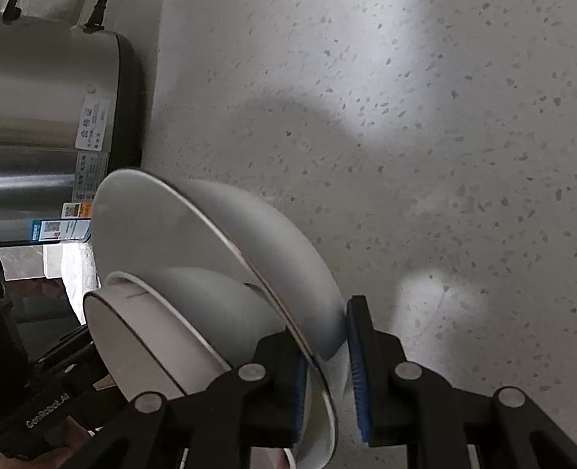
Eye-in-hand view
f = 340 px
Which has the larger depth value, the spot at pixel (442, 144) or the spot at pixel (348, 407)?
The spot at pixel (348, 407).
Which has the larger depth value, the spot at pixel (449, 250) or the spot at pixel (173, 47)?
The spot at pixel (173, 47).
Which has the larger depth value, the spot at pixel (426, 253) or the spot at pixel (450, 457)?
The spot at pixel (426, 253).
What depth would a depth sensor at the camera report for the spot at pixel (567, 413)? Answer in inches.
3.4 in.
Roughly how far is the spot at pixel (450, 457) from the spot at pixel (426, 253) in the actual scene? Answer in inches.
3.5 in.
